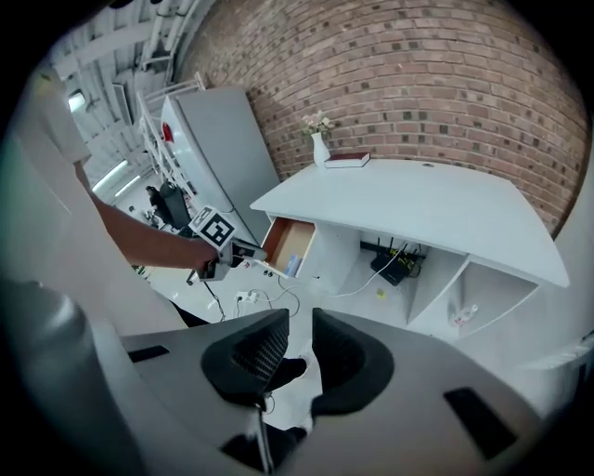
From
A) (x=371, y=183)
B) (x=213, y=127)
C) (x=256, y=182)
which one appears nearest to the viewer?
(x=371, y=183)

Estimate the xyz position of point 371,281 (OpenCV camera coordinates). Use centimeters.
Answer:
(58.2, 34.6, 98.5)

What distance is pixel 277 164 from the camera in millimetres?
1242

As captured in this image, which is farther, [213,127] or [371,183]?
[213,127]

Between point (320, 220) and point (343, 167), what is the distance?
462 mm

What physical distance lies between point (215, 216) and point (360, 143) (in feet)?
2.95

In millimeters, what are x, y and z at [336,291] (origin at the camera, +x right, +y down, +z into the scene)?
(295, 406, 978)

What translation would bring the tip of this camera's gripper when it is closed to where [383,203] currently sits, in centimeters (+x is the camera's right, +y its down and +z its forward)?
(30.1, -16.5, 31.6)

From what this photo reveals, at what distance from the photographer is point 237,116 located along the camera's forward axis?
82.1cm

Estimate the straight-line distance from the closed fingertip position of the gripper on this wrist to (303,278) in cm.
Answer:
52.0

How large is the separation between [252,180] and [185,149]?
56.1cm

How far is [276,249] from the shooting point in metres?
0.85

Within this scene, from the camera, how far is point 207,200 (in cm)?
113.8

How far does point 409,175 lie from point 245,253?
2.349 ft

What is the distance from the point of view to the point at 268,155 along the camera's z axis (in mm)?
1122

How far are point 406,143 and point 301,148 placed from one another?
0.73m

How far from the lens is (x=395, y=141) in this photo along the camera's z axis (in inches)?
23.56

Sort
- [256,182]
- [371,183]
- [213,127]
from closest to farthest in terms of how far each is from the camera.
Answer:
[371,183], [213,127], [256,182]

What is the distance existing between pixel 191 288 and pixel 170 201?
115.8cm

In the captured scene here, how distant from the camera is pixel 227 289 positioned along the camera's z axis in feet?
4.54

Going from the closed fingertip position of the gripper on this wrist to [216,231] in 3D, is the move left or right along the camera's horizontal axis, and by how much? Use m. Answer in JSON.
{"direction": "left", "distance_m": 0.152}

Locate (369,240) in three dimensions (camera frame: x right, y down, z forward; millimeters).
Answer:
(607, 32, 1085)

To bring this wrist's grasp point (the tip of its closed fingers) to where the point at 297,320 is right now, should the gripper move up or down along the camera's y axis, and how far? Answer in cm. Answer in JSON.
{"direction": "down", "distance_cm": 57.5}

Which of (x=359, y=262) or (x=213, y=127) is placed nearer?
(x=213, y=127)

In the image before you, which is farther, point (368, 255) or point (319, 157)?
point (368, 255)

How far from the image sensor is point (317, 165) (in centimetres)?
86.9

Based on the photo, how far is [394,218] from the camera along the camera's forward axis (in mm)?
361
